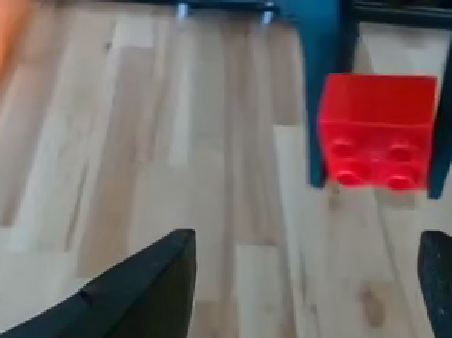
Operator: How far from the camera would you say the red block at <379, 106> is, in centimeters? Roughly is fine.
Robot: 15 cm.
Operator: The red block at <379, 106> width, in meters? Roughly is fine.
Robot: 0.03 m.
